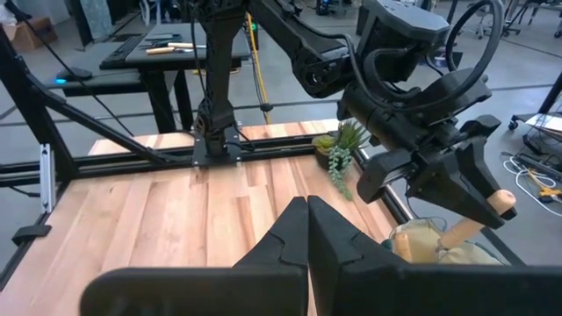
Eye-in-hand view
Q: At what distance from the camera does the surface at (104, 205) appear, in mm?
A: 628 mm
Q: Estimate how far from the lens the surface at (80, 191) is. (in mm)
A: 665 mm
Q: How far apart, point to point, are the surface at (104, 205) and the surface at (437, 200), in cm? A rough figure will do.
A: 65 cm
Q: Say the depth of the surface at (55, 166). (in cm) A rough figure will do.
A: 66 cm
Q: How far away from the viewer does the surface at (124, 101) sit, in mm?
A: 3043 mm
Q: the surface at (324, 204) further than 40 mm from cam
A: yes
